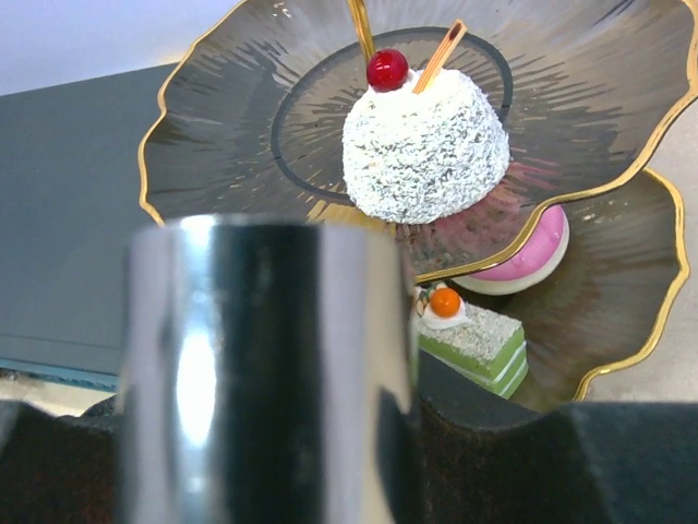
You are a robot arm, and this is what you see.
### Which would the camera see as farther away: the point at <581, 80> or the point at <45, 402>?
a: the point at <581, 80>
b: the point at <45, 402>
b

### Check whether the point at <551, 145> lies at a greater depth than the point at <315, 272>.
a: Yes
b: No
a

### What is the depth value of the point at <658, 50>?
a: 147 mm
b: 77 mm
a

